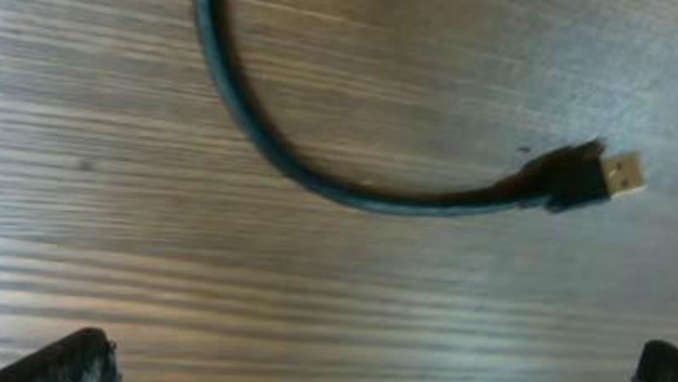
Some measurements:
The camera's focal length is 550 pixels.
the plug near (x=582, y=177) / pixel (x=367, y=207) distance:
7.1cm
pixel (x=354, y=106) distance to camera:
15.2cm
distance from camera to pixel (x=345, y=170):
15.9cm
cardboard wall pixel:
no cardboard wall in this image
